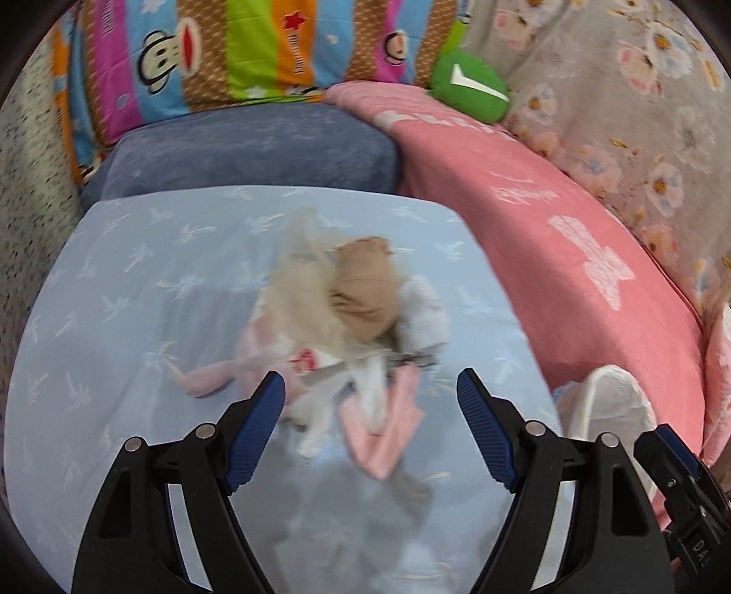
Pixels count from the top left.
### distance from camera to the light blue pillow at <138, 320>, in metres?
Close to 0.21 metres.

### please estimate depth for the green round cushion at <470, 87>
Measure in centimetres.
It's roughly 83 centimetres from the lens.

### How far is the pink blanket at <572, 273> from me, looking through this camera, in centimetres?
Depth: 37 centimetres.

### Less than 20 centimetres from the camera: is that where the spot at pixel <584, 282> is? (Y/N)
N

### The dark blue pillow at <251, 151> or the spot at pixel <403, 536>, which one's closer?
The spot at pixel <403, 536> is in front.

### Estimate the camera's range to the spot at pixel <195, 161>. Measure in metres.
Roughly 0.41 metres.

